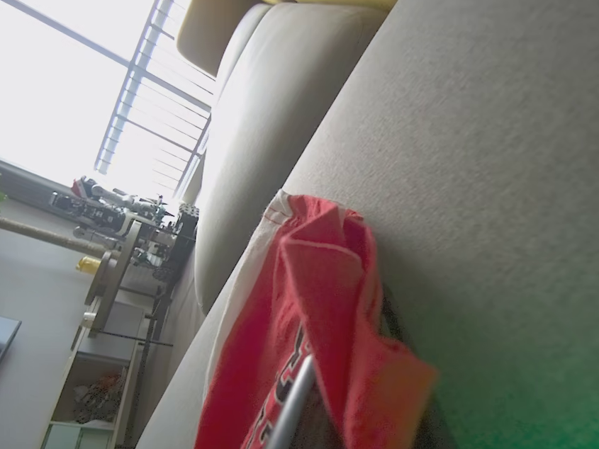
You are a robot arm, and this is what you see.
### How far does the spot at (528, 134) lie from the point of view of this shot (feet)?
I'd estimate 0.3ft.

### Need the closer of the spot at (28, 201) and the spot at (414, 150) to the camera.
The spot at (414, 150), I think.

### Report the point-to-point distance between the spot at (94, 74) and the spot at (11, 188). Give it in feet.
About 4.4ft, straight-line.

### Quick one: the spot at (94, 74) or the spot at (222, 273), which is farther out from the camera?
That's the spot at (94, 74).

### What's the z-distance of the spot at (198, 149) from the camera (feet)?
Looks like 13.1ft.

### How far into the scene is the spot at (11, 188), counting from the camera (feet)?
12.2ft from the camera.

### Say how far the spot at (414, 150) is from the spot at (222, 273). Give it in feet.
Best guess: 1.7ft.

